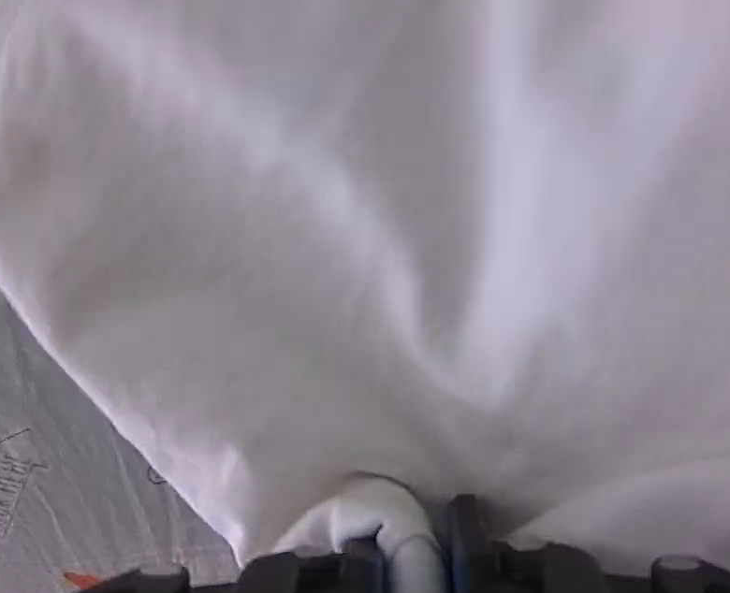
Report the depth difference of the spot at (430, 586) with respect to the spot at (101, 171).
-2.3 inches
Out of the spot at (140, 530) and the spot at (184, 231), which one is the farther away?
the spot at (140, 530)
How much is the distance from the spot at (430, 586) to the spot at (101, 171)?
4.8 inches
